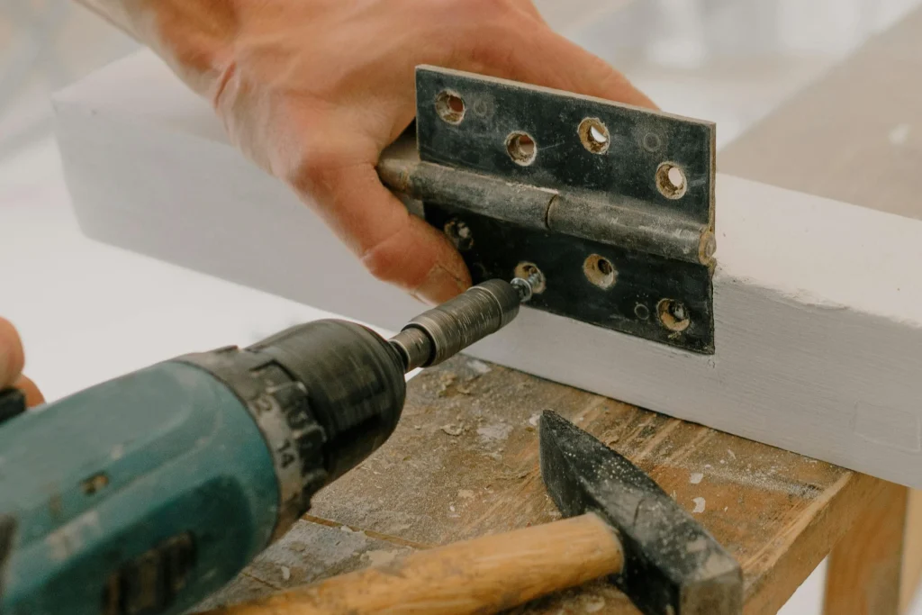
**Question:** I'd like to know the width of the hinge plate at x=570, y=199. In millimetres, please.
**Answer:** 71 millimetres.

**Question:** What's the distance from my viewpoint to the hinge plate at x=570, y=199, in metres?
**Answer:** 0.516 metres.

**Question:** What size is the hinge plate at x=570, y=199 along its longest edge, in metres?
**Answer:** 0.108 metres.

